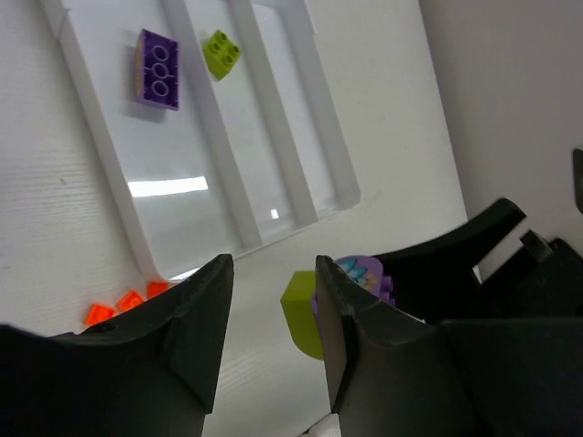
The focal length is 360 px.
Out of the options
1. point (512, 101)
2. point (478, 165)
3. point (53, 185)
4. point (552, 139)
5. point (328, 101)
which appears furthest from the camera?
point (478, 165)

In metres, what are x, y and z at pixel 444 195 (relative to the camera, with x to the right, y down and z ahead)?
(0.282, -0.043, 0.658)

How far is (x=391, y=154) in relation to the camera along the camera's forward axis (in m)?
0.561

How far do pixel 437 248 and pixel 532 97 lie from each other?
0.584 metres

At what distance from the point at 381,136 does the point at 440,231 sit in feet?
0.689

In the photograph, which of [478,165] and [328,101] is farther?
[478,165]

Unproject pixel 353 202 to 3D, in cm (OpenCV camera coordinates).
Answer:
(7.5, -1.9, 43.4)

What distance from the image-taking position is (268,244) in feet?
1.217

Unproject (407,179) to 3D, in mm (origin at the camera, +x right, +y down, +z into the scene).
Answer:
(189, -63, 580)

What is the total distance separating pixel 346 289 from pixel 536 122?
0.712 m

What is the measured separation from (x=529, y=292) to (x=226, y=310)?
0.161 meters

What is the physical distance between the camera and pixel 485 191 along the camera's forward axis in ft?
2.354

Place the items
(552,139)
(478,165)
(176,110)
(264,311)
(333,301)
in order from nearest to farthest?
(333,301) < (176,110) < (264,311) < (552,139) < (478,165)

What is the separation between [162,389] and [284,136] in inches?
13.39

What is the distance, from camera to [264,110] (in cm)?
39.4

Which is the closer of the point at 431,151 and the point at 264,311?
the point at 264,311

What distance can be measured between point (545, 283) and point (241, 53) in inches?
13.78

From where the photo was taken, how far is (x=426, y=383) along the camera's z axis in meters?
0.044

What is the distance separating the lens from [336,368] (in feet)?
0.318

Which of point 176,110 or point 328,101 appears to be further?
point 328,101

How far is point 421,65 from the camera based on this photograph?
0.686 metres

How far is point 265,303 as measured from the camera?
361mm

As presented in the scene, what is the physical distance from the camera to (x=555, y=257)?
0.617 ft
